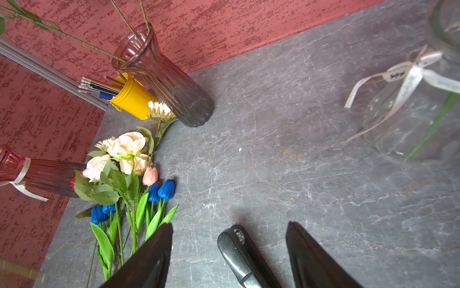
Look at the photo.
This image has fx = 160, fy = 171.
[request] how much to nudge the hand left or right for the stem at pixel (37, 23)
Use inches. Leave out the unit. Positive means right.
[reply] -11.5
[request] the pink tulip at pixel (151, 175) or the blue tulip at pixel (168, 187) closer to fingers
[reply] blue tulip
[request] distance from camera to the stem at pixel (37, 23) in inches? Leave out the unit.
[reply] 9.6
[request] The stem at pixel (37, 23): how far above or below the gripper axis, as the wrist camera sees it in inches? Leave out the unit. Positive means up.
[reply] 5.0
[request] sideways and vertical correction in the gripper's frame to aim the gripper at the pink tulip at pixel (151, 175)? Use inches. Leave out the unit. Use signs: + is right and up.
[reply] [-7.8, -6.7]
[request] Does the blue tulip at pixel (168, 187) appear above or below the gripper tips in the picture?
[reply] above
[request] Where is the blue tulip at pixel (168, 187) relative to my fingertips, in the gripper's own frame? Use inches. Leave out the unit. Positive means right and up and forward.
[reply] [-5.5, -6.7, 8.9]
